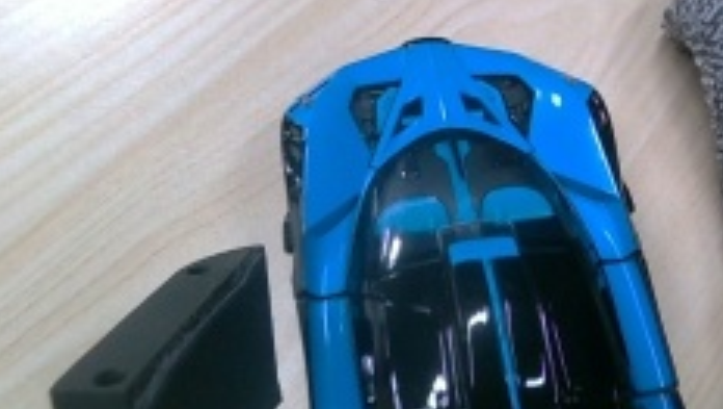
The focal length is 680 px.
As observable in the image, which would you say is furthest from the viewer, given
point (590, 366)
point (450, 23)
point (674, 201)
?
point (450, 23)

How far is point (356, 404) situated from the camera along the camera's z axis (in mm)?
93

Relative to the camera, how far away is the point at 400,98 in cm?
11.9

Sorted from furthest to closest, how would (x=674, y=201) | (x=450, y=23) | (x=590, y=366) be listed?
(x=450, y=23) > (x=674, y=201) > (x=590, y=366)

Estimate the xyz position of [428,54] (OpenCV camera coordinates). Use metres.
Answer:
(0.012, -0.026, 0.119)

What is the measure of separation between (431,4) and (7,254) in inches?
4.56

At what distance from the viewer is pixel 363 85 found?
4.76 inches

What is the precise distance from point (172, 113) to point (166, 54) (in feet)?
0.059

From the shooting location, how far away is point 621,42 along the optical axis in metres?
0.172

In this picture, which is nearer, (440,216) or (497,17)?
(440,216)

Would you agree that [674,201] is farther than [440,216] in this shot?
Yes

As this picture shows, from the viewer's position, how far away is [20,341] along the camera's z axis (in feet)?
0.470

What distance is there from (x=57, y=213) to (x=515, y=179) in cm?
10.4

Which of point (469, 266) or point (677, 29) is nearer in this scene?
point (469, 266)

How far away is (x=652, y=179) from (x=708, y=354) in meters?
0.043

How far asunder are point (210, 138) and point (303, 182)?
5.3cm

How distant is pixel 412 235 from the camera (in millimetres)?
102

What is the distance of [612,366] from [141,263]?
10.1 cm

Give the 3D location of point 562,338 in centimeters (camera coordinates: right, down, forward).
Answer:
(2.9, 1.9, 9.2)

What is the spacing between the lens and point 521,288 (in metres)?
0.095

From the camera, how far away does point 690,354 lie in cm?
13.3

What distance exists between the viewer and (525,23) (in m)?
0.177

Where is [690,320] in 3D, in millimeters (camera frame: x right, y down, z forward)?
(71, 25, 136)
